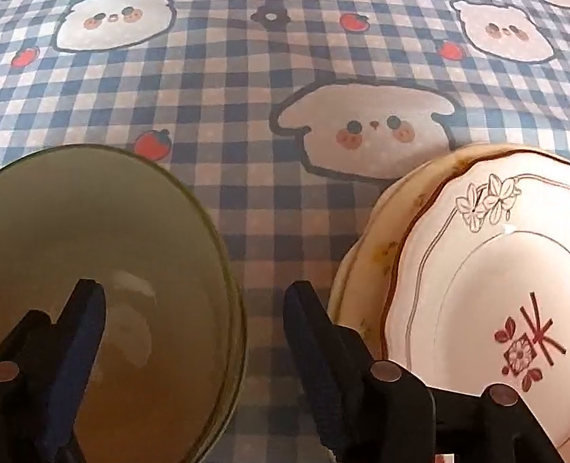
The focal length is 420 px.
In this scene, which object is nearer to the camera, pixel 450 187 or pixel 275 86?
pixel 450 187

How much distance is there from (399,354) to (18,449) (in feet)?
0.41

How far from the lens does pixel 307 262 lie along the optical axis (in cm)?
21.1

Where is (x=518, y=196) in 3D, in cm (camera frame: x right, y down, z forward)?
(11.6, -1.3, 18.2)

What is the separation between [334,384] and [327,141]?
0.18 meters

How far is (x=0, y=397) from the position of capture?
0.06 m

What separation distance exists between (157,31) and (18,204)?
20.0 cm

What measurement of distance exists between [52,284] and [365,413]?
12.5 cm

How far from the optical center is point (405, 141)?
24.4cm

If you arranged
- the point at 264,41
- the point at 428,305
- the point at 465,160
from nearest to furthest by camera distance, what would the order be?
the point at 428,305 → the point at 465,160 → the point at 264,41

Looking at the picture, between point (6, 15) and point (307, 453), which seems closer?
point (307, 453)

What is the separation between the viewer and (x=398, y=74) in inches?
10.51

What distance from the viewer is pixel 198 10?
0.28 metres

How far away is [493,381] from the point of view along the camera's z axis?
0.17 meters

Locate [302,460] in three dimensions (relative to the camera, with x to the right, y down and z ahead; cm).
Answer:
(1.3, 10.6, 17.4)

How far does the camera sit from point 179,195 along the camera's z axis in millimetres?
119

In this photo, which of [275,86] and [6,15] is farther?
[6,15]

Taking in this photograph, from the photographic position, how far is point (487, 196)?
0.18 metres

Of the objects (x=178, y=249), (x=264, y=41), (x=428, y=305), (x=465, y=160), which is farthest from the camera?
(x=264, y=41)

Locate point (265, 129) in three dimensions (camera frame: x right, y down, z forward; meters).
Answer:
(-0.011, -0.060, 0.241)

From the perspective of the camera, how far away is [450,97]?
0.26 metres

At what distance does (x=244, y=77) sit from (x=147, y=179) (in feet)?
0.52

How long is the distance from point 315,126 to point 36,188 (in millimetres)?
164
